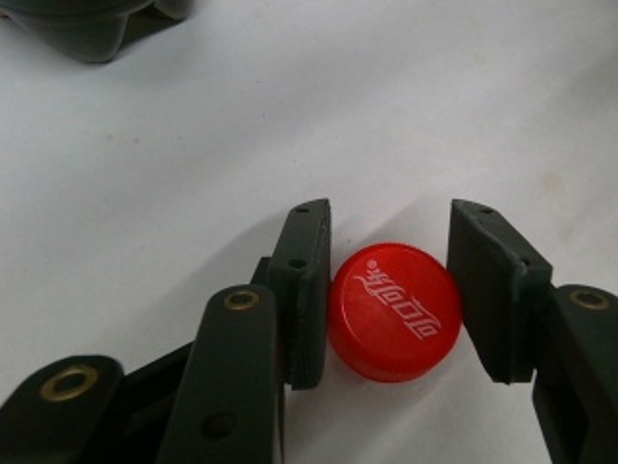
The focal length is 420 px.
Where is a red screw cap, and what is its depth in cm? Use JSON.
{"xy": [394, 312], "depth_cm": 8.6}
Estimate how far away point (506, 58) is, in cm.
14.5
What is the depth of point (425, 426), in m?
0.106
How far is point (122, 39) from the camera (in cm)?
11.5
